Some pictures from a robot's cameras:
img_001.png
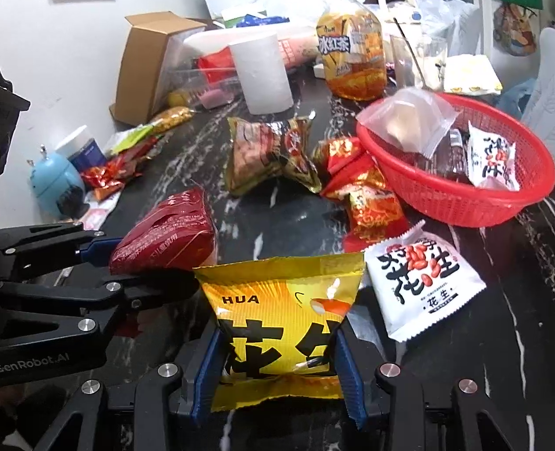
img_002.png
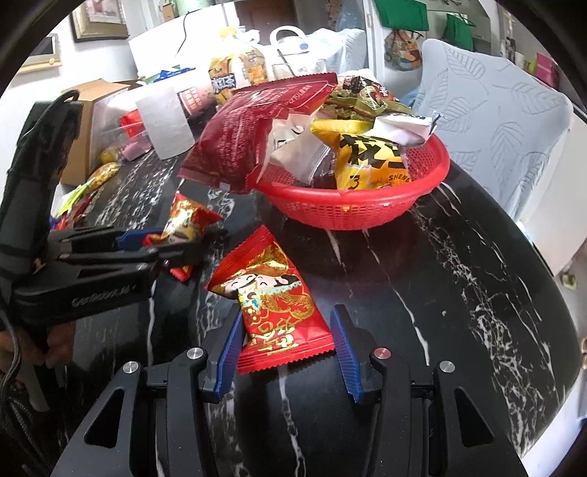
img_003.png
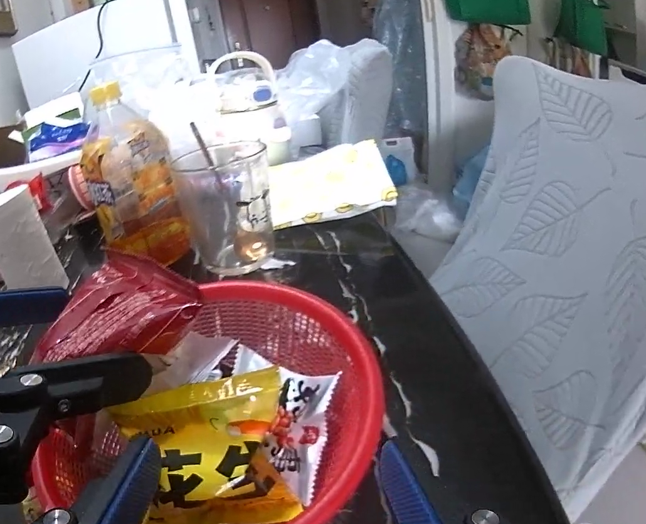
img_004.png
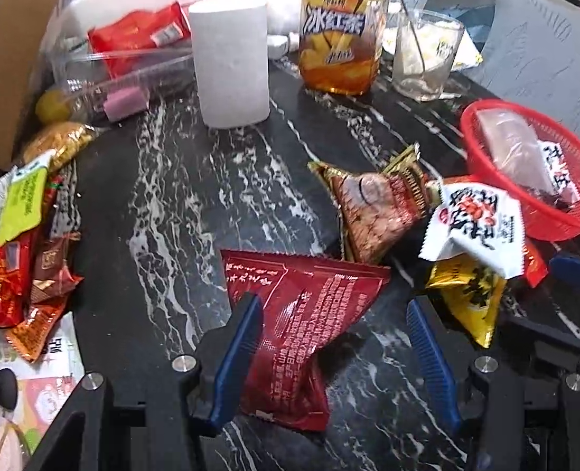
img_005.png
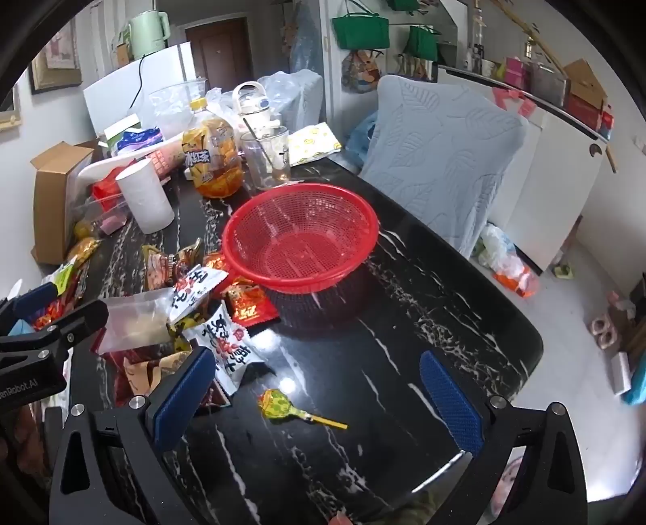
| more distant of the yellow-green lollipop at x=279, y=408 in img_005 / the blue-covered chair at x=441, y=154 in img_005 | The blue-covered chair. |
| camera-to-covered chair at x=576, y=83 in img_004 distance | 0.411m. |
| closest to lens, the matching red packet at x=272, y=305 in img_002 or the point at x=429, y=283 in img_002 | The matching red packet at x=272, y=305 in img_002. |
